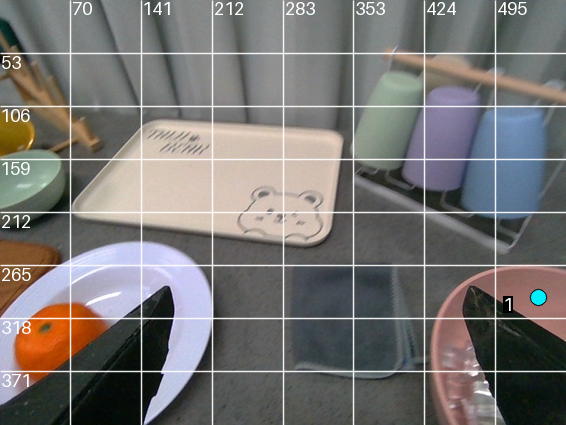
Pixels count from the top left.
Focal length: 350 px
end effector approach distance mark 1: 6.1 in
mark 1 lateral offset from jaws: right by 8.5 in
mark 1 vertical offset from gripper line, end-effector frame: down by 5.7 in
